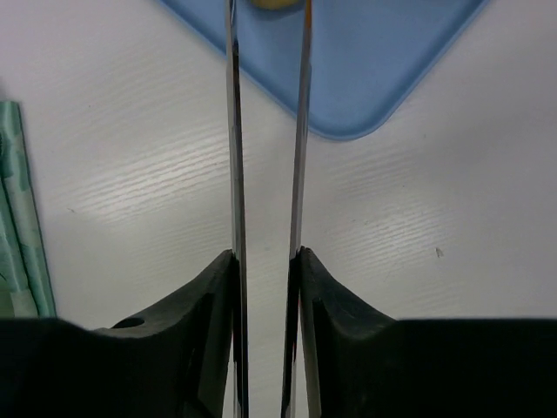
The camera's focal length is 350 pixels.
What distance separates the surface at (268, 279) from the blue tray at pixel (374, 62)? In cm, please. Roughly is fine. Looks like 16 cm.
how far is it the surface at (348, 199) to the surface at (363, 112)
In cm, please. Roughly is fine. ~6 cm
please estimate depth for the blue tray at pixel (374, 62)
In cm, please. Roughly is fine. It's roughly 21 cm from the lens.
Camera distance of the surface at (348, 199)? In cm, please. Roughly is fine. Around 23 cm.
